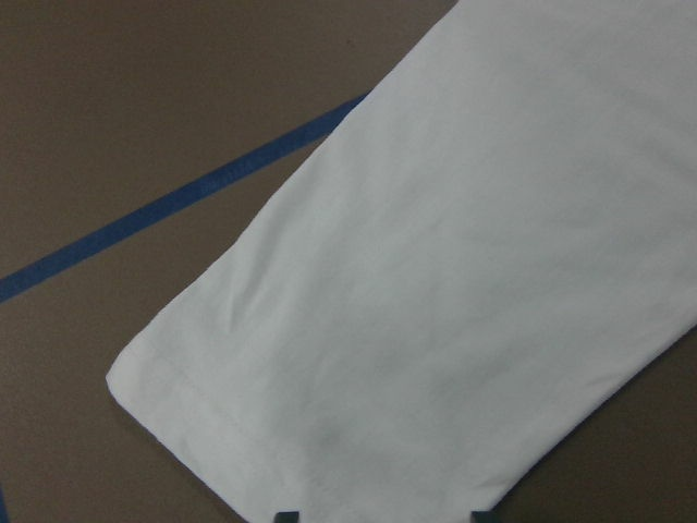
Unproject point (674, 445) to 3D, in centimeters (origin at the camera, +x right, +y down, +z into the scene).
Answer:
(10.6, 5.9, 16.4)

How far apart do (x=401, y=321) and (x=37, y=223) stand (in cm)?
16.0

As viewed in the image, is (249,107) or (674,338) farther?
(249,107)

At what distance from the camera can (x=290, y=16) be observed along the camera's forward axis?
241mm

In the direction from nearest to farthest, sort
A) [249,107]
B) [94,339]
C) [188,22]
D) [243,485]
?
[243,485] → [94,339] → [249,107] → [188,22]

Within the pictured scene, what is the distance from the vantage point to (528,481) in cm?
16.5

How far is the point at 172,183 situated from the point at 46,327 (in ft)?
0.249

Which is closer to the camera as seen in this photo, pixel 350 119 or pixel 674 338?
pixel 674 338

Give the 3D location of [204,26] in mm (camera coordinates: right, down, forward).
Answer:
(-70, -115, 244)

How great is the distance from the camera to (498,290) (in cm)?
18.2

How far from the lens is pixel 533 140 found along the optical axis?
0.664ft

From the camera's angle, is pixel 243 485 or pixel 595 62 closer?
pixel 243 485

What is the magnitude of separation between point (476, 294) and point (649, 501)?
84 mm

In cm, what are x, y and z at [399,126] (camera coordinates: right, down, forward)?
(2.1, -5.8, 21.4)

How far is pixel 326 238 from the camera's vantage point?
19.9 cm

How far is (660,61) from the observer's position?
0.206m

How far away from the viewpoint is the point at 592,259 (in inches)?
7.18

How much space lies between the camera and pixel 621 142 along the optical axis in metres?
0.196

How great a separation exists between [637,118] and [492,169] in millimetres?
60

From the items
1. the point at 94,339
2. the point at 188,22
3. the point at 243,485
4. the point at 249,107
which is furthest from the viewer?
the point at 188,22

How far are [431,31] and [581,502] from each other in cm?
19.7

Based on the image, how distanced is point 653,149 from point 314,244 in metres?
0.135

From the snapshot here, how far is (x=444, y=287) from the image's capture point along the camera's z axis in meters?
0.184
